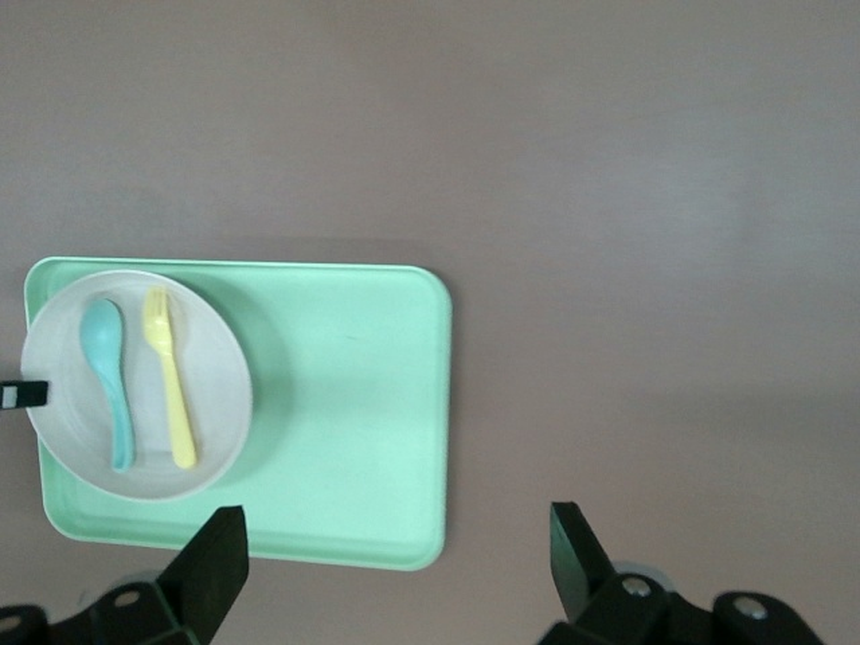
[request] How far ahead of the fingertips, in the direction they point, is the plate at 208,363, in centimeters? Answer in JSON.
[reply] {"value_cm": 28.7}
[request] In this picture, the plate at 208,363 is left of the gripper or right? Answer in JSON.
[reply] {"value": "left"}
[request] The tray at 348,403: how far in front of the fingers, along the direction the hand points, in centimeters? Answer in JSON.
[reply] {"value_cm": 27.9}
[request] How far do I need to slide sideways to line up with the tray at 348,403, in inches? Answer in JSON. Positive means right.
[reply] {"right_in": -2.3}
